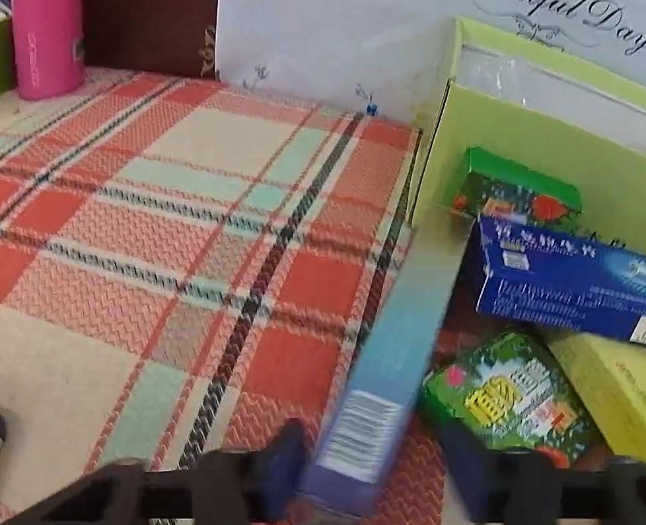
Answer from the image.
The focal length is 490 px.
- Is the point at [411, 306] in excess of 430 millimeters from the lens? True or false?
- False.
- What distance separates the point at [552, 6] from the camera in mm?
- 293 millimeters.
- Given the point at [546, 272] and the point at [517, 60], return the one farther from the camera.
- The point at [517, 60].
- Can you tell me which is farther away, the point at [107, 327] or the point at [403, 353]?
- The point at [107, 327].
